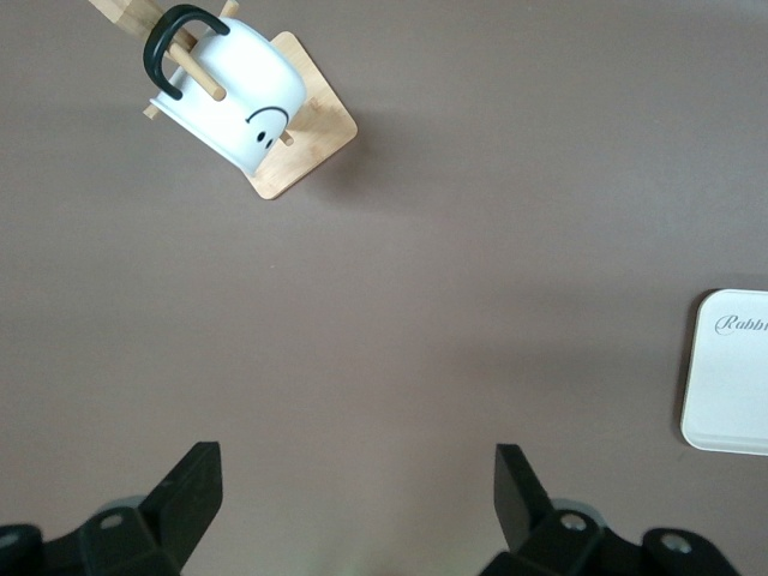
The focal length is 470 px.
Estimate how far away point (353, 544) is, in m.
0.700
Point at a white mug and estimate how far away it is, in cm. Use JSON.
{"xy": [244, 125], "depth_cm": 34.0}
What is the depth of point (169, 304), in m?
0.672
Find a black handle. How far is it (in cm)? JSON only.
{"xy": [163, 35], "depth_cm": 30.5}
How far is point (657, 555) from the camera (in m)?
0.094
